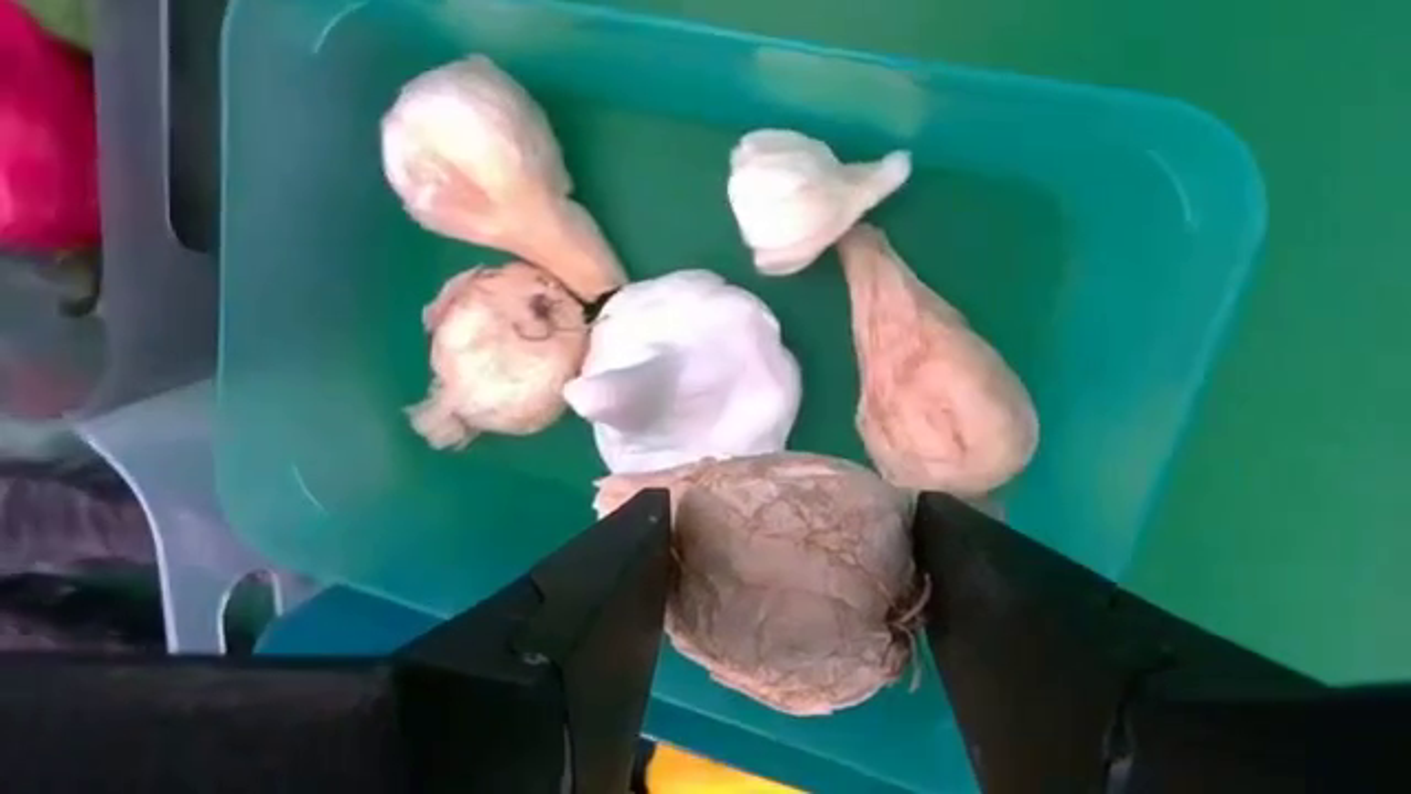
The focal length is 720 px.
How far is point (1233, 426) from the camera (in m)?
0.17
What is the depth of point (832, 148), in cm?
17.2
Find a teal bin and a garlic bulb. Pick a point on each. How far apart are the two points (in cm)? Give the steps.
Teal bin: pixel (1074, 217), depth ≈ 16.7 cm
Garlic bulb: pixel (801, 197), depth ≈ 15.5 cm
Gap in the image plane ≈ 6.6 cm
Depth gap = 16.7 − 15.5 = 1.2 cm
Total distance = √(gap in the image plane² + depth gap²) = √(6.6² + 1.2²) = 6.7 cm
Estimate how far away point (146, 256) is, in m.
0.14
